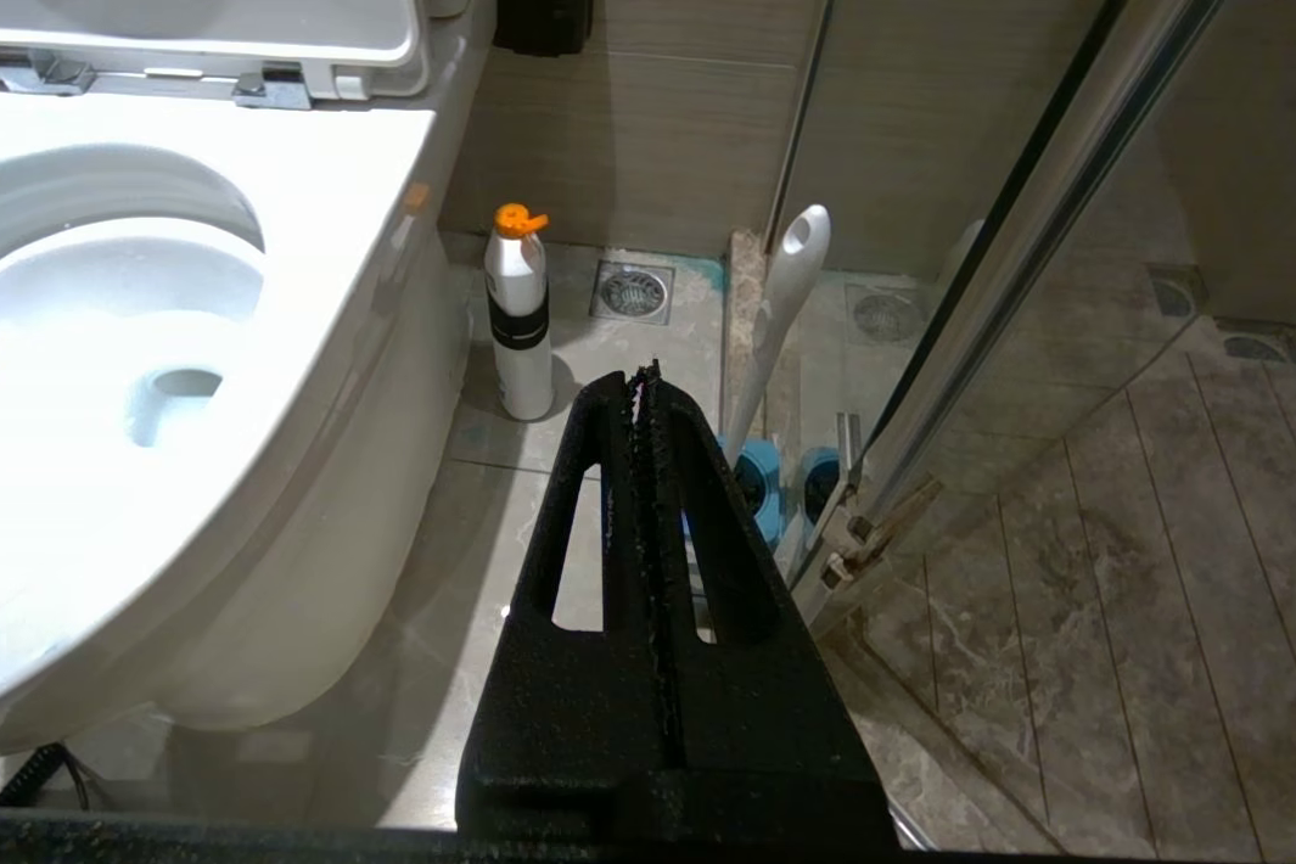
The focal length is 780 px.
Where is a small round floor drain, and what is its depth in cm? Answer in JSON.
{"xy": [629, 290], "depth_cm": 96.9}
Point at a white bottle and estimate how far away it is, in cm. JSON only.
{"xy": [516, 253], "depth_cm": 68.4}
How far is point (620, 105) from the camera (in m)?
0.85
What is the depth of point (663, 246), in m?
0.99
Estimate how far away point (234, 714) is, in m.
0.67
